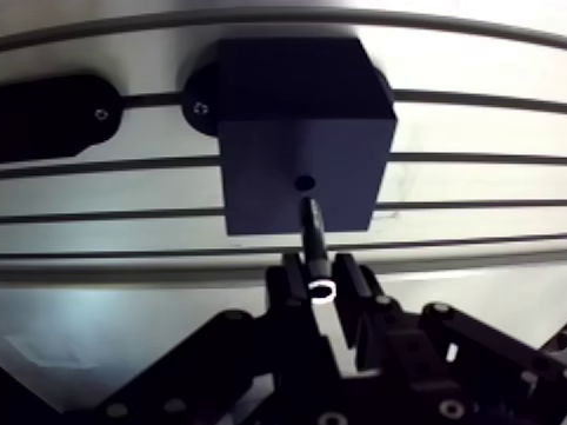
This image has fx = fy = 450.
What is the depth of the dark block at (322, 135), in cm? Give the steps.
Physical size ≈ 7.3 cm
Edge pixels: (219, 137), (393, 134)
Size in pixels = √((393 − 219)² + (137 − 134)²) = 174 px
Distance from the camera = focal length × physical size ÷ size in pixels = 450 × 7.3 ÷ 174 = 18.9 cm
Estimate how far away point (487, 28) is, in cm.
20.8
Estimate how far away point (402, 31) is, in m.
0.211
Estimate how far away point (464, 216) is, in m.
0.332
